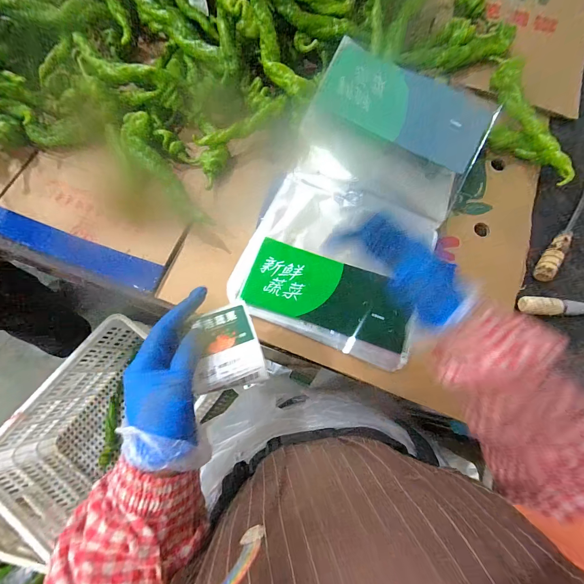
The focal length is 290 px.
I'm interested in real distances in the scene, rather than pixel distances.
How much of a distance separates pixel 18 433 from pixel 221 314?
45.81 inches

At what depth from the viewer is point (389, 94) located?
0.40 meters

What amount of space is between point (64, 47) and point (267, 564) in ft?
2.22

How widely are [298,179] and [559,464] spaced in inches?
16.56

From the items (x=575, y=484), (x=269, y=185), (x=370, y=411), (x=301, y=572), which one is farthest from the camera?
(x=269, y=185)

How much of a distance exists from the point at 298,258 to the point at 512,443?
30.4 centimetres

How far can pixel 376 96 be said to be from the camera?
40.7cm

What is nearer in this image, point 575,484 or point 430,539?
point 430,539

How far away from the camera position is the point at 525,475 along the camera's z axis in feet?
0.81

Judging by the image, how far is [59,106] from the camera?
1.521 ft

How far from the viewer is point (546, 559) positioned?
151 millimetres

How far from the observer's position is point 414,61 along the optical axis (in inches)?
17.96

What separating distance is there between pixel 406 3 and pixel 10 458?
1.58 metres

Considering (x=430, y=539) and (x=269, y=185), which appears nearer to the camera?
(x=430, y=539)

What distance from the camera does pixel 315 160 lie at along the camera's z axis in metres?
0.44

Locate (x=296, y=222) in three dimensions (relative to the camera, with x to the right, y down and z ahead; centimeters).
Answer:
(0.6, -10.2, 43.2)

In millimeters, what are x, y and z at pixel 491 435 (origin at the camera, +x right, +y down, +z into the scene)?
(172, 124, 253)

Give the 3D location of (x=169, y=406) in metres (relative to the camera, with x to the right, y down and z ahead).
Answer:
(-0.090, 0.085, 0.217)

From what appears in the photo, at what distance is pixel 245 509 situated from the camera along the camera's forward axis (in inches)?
8.55

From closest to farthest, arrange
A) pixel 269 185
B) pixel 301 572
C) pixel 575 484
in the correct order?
pixel 301 572, pixel 575 484, pixel 269 185

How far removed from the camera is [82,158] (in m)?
0.46

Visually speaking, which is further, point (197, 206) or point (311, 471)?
point (197, 206)

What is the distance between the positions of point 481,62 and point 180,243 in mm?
554
